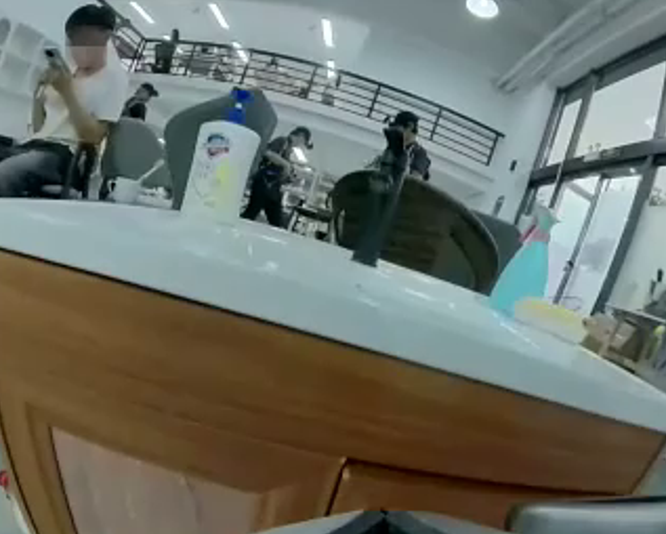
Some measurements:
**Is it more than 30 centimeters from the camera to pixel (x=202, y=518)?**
Nope

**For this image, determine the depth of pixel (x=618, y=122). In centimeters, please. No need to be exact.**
The depth is 313 centimeters.

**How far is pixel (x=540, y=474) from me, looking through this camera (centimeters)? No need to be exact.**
It's about 16 centimeters away.

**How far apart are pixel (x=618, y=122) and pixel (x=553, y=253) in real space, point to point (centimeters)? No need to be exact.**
About 197 centimeters apart.

